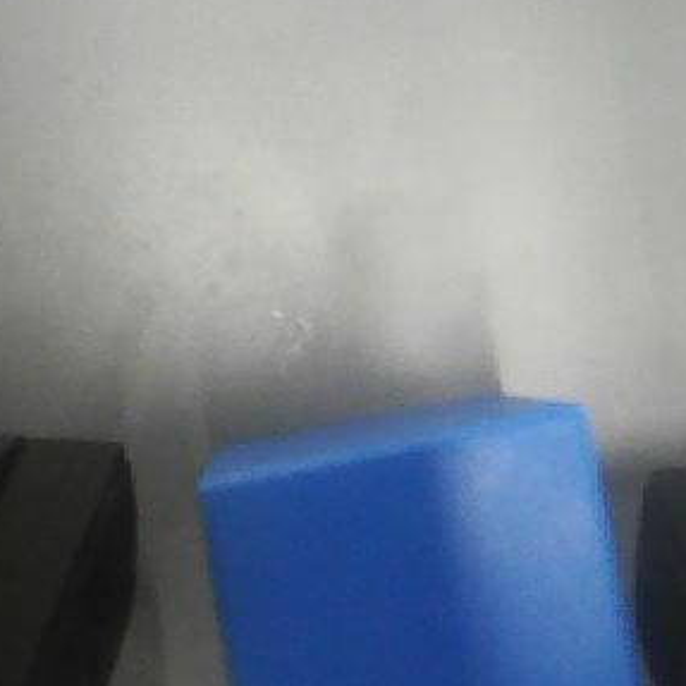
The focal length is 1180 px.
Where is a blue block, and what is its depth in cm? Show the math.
Position in the image: (421, 610)
Edges: (232, 672), (619, 595)
Apparent size = √((619 − 232)² + (672 − 595)²) = 395 px
Physical size ≈ 3.4 cm
Depth = focal length × physical size / apparent size = 1180 × 3.4 / 395 = 10.2 cm
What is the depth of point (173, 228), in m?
0.13
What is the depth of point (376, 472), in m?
0.10
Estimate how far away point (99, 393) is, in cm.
12.5
